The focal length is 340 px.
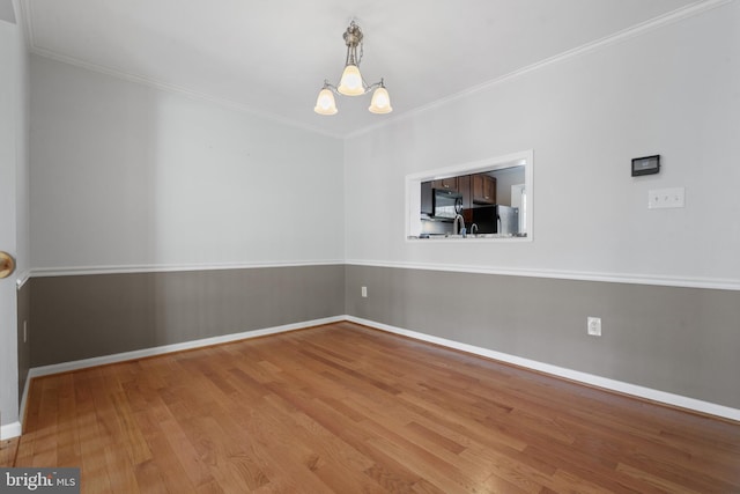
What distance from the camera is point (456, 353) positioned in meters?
3.21

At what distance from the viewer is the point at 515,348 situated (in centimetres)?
289

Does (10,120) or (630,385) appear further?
(630,385)

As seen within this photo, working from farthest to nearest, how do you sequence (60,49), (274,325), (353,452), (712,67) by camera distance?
(274,325) → (60,49) → (712,67) → (353,452)

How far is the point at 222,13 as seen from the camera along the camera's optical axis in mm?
2154

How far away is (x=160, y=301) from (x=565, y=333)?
347cm

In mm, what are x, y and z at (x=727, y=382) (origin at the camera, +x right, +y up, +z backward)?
(2112, -798, -2002)

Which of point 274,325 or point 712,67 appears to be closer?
point 712,67

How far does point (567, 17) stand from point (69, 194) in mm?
3811

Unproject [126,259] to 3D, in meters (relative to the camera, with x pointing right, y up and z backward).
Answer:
(-2.10, -0.11, -2.93)

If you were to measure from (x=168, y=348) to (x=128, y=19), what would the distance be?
8.61 feet

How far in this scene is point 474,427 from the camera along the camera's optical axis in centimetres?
191

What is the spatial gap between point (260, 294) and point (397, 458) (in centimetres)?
260

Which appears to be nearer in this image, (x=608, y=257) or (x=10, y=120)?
(x=10, y=120)

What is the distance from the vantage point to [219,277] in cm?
348

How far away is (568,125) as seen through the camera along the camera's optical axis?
261cm

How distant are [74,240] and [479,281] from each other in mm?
3406

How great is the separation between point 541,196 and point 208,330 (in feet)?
10.9

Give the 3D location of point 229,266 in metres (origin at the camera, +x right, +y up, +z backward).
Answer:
(-1.47, -0.21, -3.55)

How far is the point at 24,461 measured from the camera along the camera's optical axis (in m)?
1.57

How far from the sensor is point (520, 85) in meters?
2.87

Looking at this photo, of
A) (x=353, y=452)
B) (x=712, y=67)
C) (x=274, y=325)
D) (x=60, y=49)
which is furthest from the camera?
(x=274, y=325)

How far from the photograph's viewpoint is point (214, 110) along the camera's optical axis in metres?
3.43
